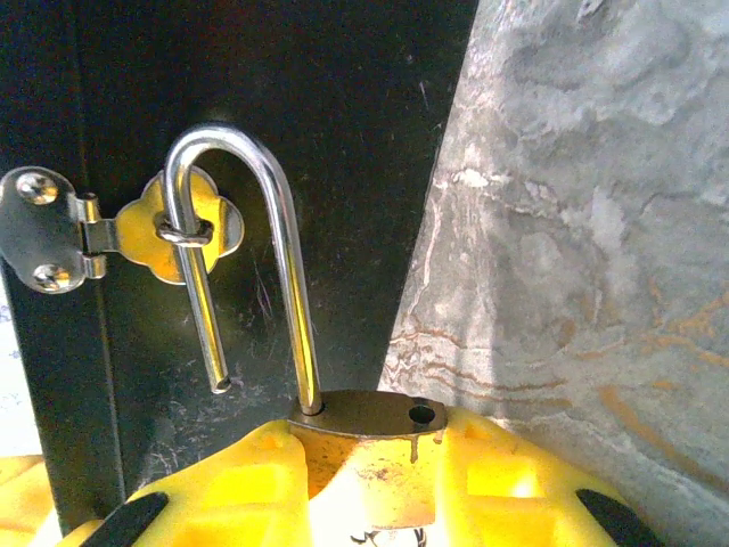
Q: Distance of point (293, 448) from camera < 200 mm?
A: Yep.
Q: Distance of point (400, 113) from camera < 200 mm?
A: Yep.
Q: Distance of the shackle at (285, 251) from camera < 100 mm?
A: Yep.
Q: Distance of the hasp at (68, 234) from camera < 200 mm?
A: Yep.
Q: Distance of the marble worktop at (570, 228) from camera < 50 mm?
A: Nope.
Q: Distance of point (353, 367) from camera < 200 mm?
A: Yep.
